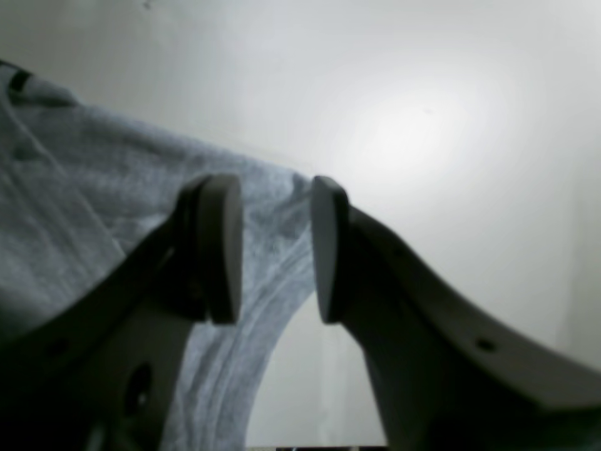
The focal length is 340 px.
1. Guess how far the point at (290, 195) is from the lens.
Around 0.237 metres.
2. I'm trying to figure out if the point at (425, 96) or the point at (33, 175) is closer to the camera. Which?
The point at (33, 175).
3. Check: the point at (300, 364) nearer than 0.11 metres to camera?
No.
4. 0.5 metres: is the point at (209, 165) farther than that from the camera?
No.
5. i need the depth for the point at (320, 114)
Around 0.262 metres.
